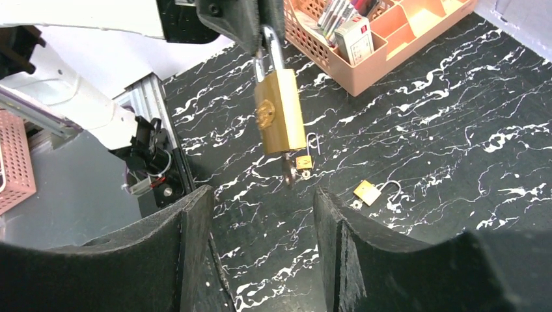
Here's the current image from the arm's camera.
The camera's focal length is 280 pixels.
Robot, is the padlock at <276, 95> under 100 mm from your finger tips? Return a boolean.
true
